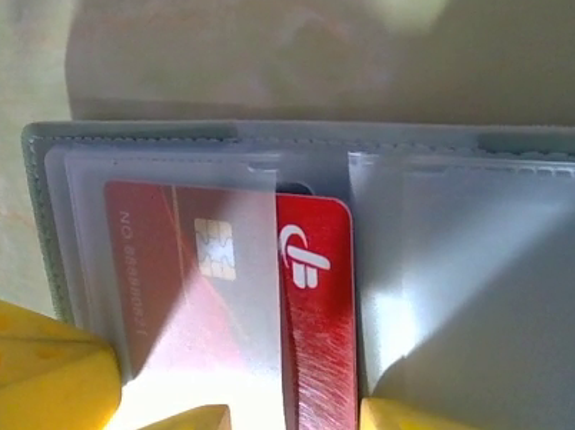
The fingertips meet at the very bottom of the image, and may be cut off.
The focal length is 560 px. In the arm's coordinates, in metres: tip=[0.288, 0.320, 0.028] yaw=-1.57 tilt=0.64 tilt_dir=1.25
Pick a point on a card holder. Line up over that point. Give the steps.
Card holder: at (541, 137)
Where the gripper would land: (314, 412)
Error right in the image ~ 0.032 m
Error up in the image ~ 0.048 m
Image right, in the arm's axes = (cos(yaw), sin(yaw)) = (cos(-1.57), sin(-1.57)) = (0.001, -1.000)
Image up, in the arm's axes = (-sin(yaw), cos(yaw)) = (1.000, 0.001)
Move = error right * image right + error up * image up = 0.032 * (0.001, -1.000) + 0.048 * (1.000, 0.001) = (0.048, -0.032) m
Goal = tip + move = (0.288, 0.320) + (0.048, -0.032) = (0.336, 0.288) m
Length of the move = sqrt(0.048**2 + (-0.032)**2) = 0.058 m
Already lined up (within 0.02 m)? 0.058 >= 0.02, so no
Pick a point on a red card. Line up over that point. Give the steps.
Red card: at (318, 339)
Where the gripper would land: (314, 412)
Error right in the image ~ 0.002 m
Error up in the image ~ 0.014 m
Image right, in the arm's axes = (cos(yaw), sin(yaw)) = (cos(-1.57), sin(-1.57)) = (0.001, -1.000)
Image up, in the arm's axes = (-sin(yaw), cos(yaw)) = (1.000, 0.001)
Move = error right * image right + error up * image up = 0.002 * (0.001, -1.000) + 0.014 * (1.000, 0.001) = (0.014, -0.002) m
Goal = tip + move = (0.288, 0.320) + (0.014, -0.002) = (0.302, 0.318) m
Length of the move = sqrt(0.014**2 + (-0.002)**2) = 0.014 m
Already lined up (within 0.02 m)? 0.014 < 0.02, so yes
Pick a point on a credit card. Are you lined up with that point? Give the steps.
Credit card: at (318, 296)
Where the gripper would land: (314, 412)
Error right in the image ~ 0.002 m
Error up in the image ~ 0.022 m
Image right, in the arm's axes = (cos(yaw), sin(yaw)) = (cos(-1.57), sin(-1.57)) = (0.001, -1.000)
Image up, in the arm's axes = (-sin(yaw), cos(yaw)) = (1.000, 0.001)
Move = error right * image right + error up * image up = 0.002 * (0.001, -1.000) + 0.022 * (1.000, 0.001) = (0.022, -0.002) m
Goal = tip + move = (0.288, 0.320) + (0.022, -0.002) = (0.310, 0.318) m
Length of the move = sqrt(0.022**2 + (-0.002)**2) = 0.022 m
Lined up (within 0.02 m)? 0.022 >= 0.02, so no
